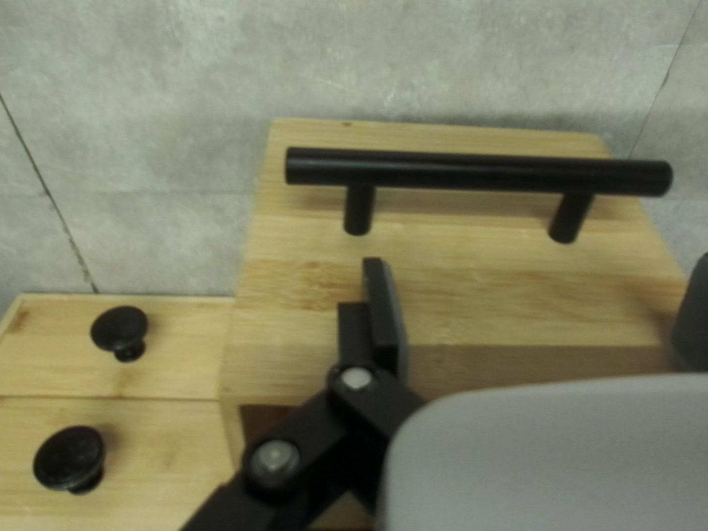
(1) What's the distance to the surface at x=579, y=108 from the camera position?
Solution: 25.3 centimeters
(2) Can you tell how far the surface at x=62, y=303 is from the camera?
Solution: 33.6 centimeters
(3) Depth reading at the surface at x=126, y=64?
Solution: 24.0 centimeters
